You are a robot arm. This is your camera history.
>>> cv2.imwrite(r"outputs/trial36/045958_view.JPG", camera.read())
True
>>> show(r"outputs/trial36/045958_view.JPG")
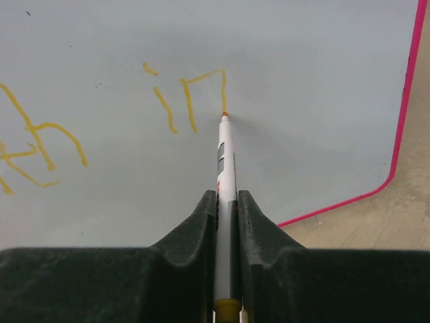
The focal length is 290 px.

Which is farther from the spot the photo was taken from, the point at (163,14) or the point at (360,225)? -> the point at (360,225)
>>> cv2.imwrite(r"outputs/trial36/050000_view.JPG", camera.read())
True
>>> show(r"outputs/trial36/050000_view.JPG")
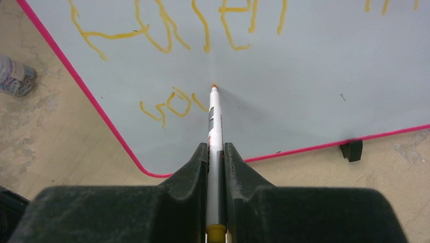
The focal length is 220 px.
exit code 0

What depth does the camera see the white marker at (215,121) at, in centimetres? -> about 15.9cm
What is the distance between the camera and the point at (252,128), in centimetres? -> about 24.1cm
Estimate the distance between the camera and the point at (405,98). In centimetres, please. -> about 22.6cm
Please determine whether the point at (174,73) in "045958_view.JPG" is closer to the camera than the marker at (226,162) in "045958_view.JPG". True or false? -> false
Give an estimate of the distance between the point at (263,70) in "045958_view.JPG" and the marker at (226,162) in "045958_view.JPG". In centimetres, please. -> about 7.2cm
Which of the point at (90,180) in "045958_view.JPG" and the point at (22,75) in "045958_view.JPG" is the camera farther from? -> the point at (90,180) in "045958_view.JPG"
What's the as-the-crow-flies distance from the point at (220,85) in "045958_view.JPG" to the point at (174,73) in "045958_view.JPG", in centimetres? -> about 3.1cm
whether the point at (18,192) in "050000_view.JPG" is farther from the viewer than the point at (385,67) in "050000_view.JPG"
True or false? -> true
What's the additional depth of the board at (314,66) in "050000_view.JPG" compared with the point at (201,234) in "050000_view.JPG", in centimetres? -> about 11.4cm
